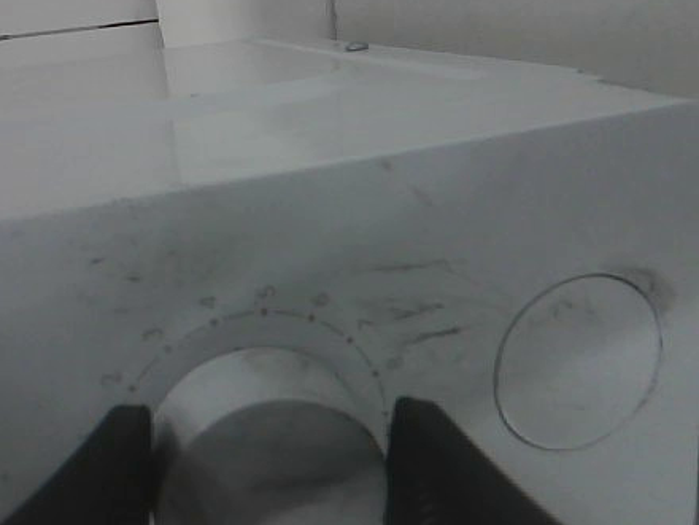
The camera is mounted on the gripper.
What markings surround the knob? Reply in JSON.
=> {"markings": ["numbers", "dots", "curved line"]}
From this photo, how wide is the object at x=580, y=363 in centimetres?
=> 3.5
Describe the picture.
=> A close-up shows dark gripper fingers around a round knob on a scuffed, pale panel, with a circular outline to the right and a light-coloured top surface behind.
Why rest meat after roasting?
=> Resting lets the juices settle, so less runs out when the meat is cut.
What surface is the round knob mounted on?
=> It is mounted on the scuffed, pale grey front panel of what looks like an appliance.
